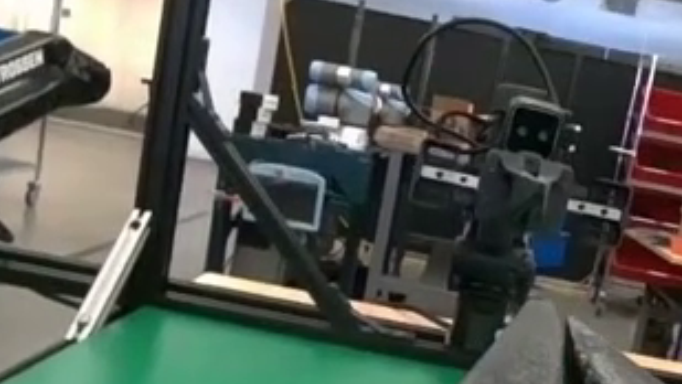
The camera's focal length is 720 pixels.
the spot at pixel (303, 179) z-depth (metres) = 2.6
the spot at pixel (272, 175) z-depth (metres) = 2.6
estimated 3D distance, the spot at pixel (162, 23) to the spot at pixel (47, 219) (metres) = 3.4
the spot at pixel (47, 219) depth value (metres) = 3.9
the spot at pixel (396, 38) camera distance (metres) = 3.9
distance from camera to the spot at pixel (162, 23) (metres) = 0.7
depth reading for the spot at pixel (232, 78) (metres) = 4.3
